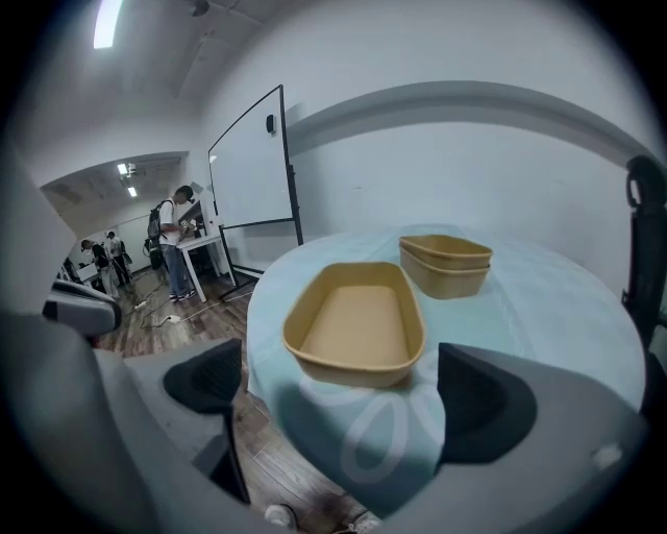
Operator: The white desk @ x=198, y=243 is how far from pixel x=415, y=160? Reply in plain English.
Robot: Roughly 2.295 m.
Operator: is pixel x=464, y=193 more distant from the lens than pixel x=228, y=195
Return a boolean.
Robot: False
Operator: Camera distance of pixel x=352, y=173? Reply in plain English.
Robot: Depth: 0.942 m.
